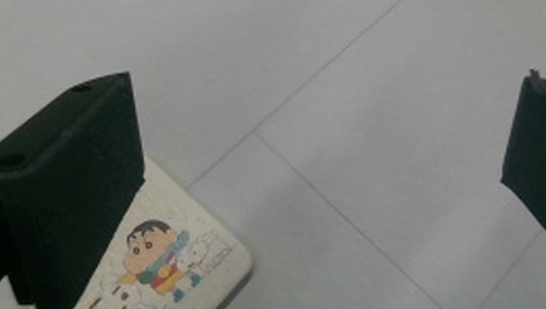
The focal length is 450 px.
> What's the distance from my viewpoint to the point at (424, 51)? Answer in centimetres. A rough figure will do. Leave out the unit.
17
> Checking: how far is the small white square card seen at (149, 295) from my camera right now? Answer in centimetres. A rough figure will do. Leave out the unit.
14
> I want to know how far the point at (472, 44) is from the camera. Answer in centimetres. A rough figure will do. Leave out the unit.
17
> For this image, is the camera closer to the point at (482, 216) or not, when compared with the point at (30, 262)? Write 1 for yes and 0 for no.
0
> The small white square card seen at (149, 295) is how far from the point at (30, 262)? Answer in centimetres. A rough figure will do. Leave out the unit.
7
